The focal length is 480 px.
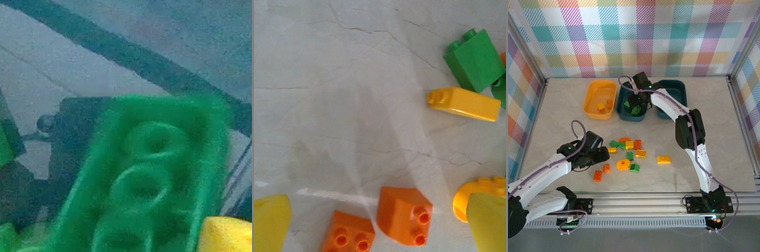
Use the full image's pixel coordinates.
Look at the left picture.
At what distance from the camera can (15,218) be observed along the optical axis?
157mm

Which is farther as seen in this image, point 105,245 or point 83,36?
point 83,36

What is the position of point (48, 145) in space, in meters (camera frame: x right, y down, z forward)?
(-0.026, 0.006, 0.158)

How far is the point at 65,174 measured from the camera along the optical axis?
158mm

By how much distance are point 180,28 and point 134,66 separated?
0.020 meters

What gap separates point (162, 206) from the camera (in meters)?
0.102

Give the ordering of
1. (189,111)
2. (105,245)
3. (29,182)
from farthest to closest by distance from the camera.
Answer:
(29,182) > (189,111) > (105,245)

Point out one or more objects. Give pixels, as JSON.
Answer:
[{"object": "blurred long green brick", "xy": [150, 197]}]

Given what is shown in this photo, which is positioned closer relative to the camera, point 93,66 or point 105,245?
point 105,245

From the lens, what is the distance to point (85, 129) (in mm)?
159

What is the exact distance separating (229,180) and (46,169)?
5.9 centimetres

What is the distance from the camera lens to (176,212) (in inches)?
3.99

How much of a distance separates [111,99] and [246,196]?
0.173 ft

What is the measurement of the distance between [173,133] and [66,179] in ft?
0.183

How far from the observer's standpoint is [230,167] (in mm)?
163

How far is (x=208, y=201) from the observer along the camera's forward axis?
10.6 centimetres

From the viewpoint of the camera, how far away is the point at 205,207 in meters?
0.103

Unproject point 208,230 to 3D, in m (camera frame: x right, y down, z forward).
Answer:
(0.015, 0.019, 0.095)
